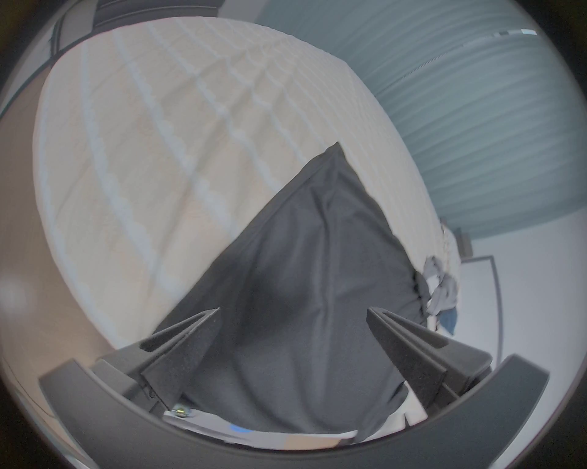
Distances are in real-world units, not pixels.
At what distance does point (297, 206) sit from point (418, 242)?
54.6 centimetres

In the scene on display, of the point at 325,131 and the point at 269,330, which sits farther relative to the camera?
the point at 325,131

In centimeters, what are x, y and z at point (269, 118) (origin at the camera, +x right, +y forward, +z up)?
(-3.4, 20.4, 17.3)

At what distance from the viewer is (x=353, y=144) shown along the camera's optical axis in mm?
335

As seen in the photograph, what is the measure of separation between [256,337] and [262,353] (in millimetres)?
20

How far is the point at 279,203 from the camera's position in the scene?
18.0 cm

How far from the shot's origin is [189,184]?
0.430ft

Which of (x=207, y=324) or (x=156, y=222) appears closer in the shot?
(x=207, y=324)

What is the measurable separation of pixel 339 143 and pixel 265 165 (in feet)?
0.577

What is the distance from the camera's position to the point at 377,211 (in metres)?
0.300

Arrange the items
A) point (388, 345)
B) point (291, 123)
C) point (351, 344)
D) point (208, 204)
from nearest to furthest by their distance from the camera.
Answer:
point (388, 345)
point (208, 204)
point (351, 344)
point (291, 123)

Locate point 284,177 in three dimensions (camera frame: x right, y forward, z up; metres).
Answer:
(-0.010, 0.196, 0.072)

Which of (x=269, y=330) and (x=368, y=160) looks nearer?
(x=269, y=330)

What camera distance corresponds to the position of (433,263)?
490 mm

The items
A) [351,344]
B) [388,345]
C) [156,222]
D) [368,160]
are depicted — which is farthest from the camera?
[368,160]

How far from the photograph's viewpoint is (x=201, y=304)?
0.375 feet

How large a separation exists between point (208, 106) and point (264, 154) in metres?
0.100

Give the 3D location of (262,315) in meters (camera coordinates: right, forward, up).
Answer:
(-0.029, 0.140, -0.078)

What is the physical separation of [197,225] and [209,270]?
42 millimetres

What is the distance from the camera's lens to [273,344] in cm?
13.9

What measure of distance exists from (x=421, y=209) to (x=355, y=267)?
2.259 ft

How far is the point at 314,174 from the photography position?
0.222 meters

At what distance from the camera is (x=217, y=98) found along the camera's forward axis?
0.526 ft
